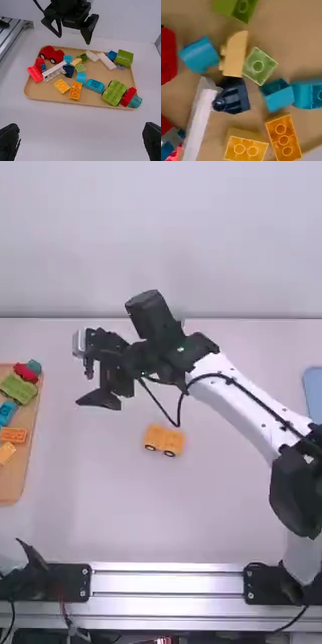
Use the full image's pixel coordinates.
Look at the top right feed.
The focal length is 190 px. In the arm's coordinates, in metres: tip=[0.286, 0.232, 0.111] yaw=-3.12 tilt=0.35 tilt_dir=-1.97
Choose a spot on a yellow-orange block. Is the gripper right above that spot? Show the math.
Yellow-orange block: at (246, 146)
Where the gripper would land: (232, 80)
Offset right in the image: about 0.016 m
Offset up in the image: about -0.083 m
Image right, in the arm's axes = (cos(yaw), sin(yaw)) = (cos(-3.12), sin(-3.12)) = (-1.000, -0.022)
Image up, in the arm's axes = (-sin(yaw), cos(yaw)) = (0.022, -1.000)
Move = offset right * image right + offset up * image up = 0.016 * (-1.000, -0.022) + (-0.083) * (0.022, -1.000) = (-0.018, 0.083) m
New position = tip + move = (0.286, 0.232) + (-0.018, 0.083) = (0.268, 0.315) m
Length of the move = sqrt((-0.018)^2 + 0.083^2) = 0.085 m
Lined up (within 0.02 m)? 0.085 >= 0.02, so no
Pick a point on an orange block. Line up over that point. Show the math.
Orange block: at (283, 139)
Where the gripper would land: (232, 80)
Offset right in the image: about 0.062 m
Offset up in the image: about -0.079 m
Image right, in the arm's axes = (cos(yaw), sin(yaw)) = (cos(-3.12), sin(-3.12)) = (-1.000, -0.022)
Image up, in the arm's axes = (-sin(yaw), cos(yaw)) = (0.022, -1.000)
Move = offset right * image right + offset up * image up = 0.062 * (-1.000, -0.022) + (-0.079) * (0.022, -1.000) = (-0.064, 0.078) m
New position = tip + move = (0.286, 0.232) + (-0.064, 0.078) = (0.222, 0.310) m
Length of the move = sqrt((-0.064)^2 + 0.078^2) = 0.101 m
Lined up to begin with (within 0.02 m)? 0.101 >= 0.02, so no
